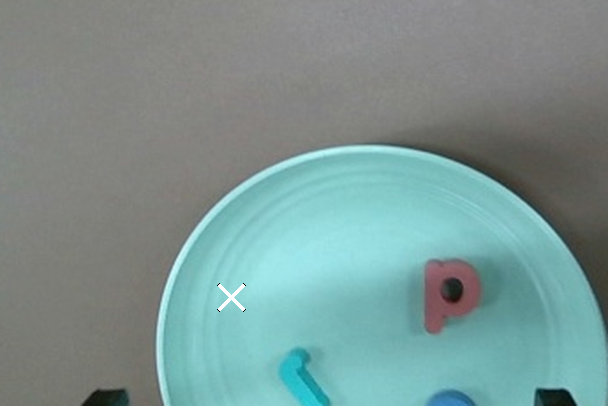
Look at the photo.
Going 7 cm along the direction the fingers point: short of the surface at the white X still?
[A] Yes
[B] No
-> A
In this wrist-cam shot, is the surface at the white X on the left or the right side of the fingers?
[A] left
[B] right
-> A
